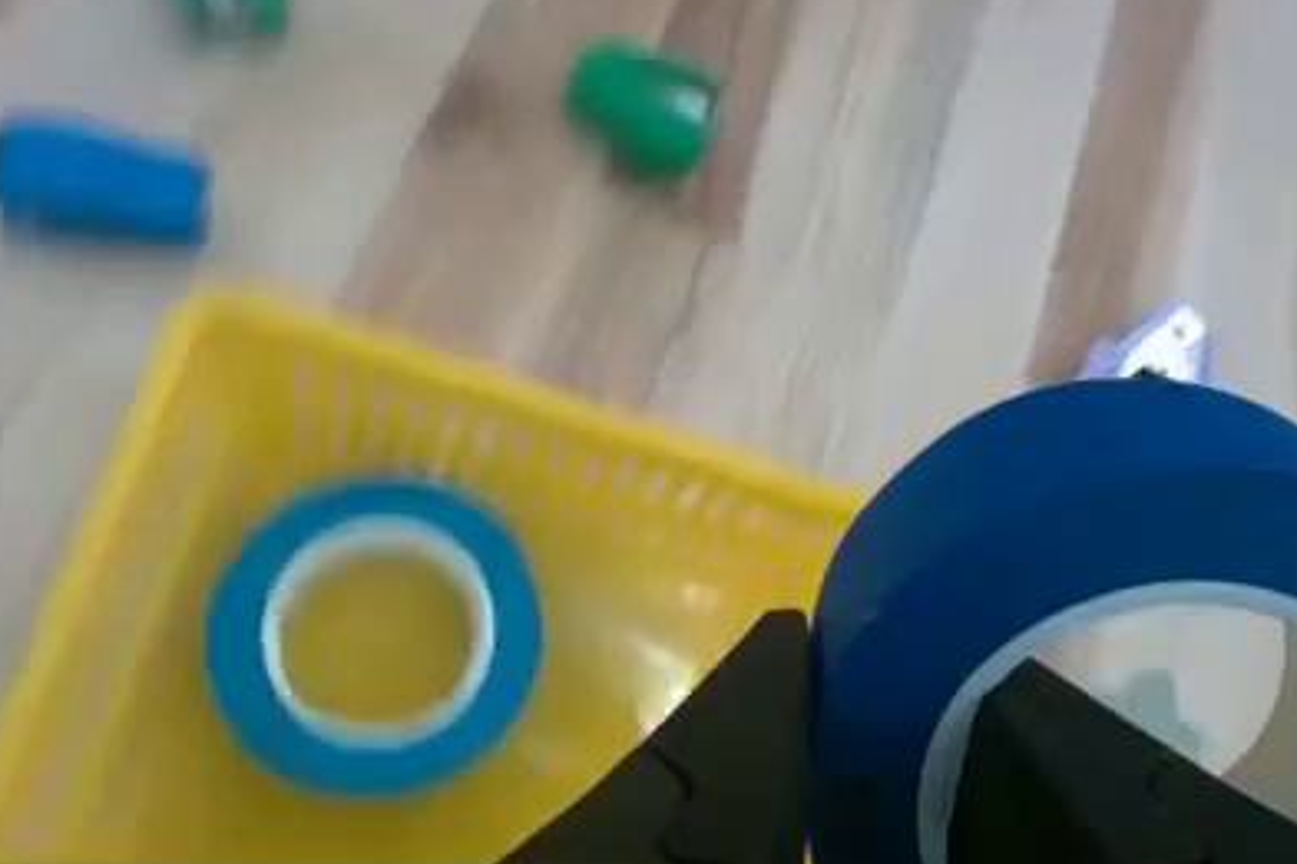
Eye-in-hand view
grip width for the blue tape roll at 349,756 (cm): 6.0
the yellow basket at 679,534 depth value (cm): 23.8
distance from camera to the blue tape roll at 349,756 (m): 0.198
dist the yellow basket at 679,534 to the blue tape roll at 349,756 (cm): 8.1
